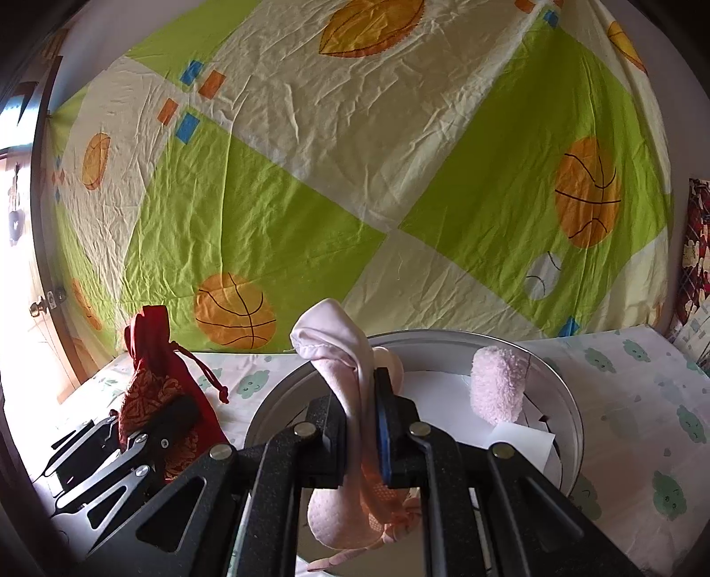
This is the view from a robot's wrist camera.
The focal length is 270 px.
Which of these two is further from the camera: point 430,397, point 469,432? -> point 430,397
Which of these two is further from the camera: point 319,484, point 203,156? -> point 203,156
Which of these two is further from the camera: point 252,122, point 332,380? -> point 252,122
